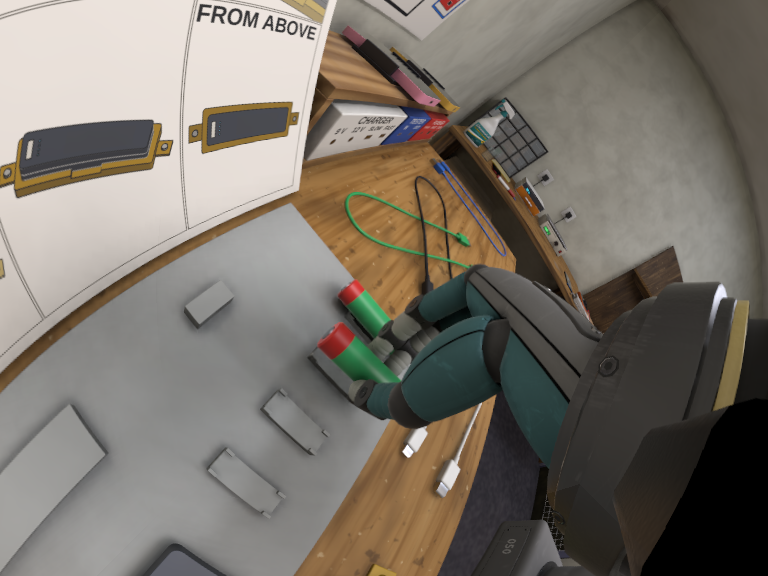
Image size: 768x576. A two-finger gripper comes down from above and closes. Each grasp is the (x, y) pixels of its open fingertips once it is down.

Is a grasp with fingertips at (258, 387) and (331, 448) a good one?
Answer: Yes

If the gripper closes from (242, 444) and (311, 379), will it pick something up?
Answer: Yes

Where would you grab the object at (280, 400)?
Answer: [[273, 449], [312, 399]]

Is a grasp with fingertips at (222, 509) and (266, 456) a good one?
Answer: Yes

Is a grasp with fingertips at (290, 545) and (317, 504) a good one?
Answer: No

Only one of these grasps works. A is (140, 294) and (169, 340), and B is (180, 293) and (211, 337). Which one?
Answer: B

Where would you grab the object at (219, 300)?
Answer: [[189, 282], [228, 331]]

